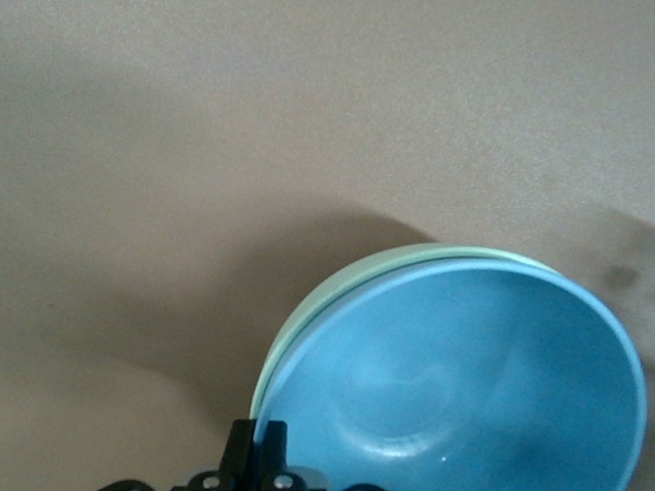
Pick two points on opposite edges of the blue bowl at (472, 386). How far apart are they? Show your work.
Real size ≈ 11.8 cm
Edge pixels: (305, 327), (637, 460)
Apparent size = √((637 - 305)² + (460 - 327)²) = 358 px
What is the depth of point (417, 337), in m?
0.18
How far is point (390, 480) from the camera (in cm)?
19.5
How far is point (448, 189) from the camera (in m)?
0.19
